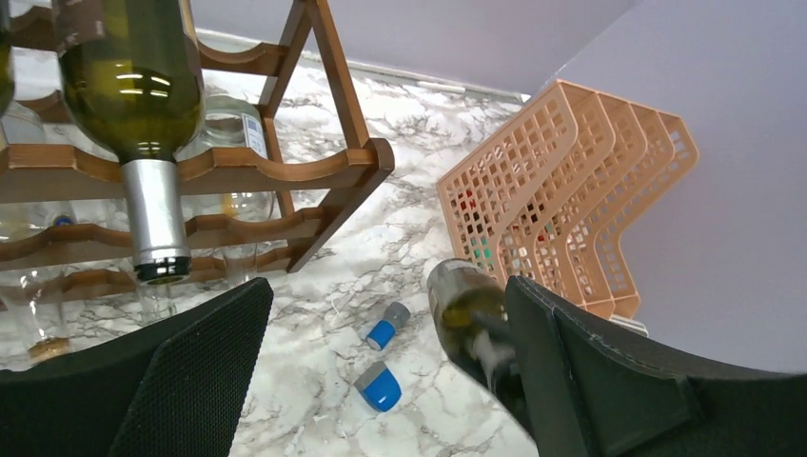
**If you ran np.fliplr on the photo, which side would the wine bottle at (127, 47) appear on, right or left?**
right

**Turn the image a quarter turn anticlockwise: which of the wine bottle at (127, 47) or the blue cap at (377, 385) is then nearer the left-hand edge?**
the wine bottle

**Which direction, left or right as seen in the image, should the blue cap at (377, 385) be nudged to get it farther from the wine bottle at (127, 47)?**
right

